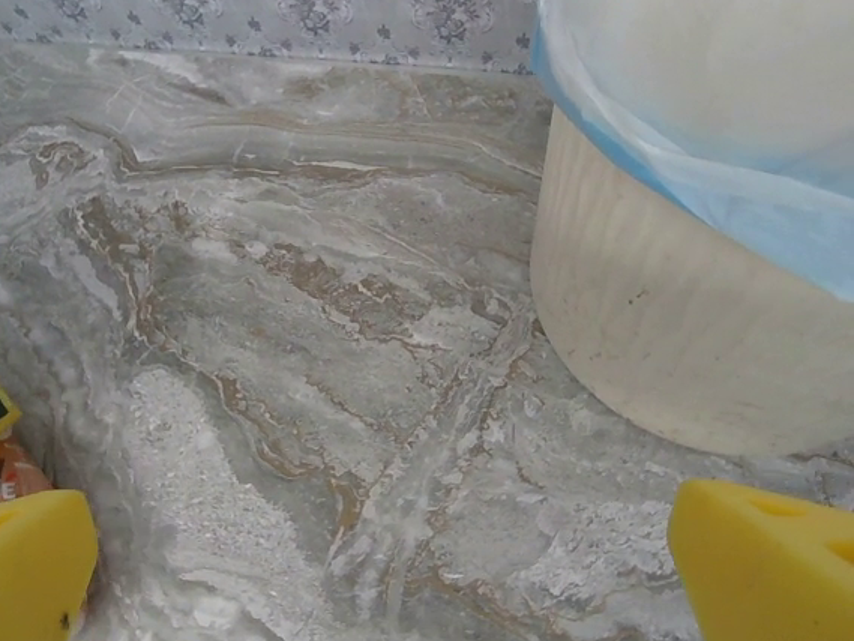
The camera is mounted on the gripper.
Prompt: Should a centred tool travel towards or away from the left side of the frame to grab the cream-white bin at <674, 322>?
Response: Away from.

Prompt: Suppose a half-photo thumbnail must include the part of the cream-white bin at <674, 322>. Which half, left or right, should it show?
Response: Right.

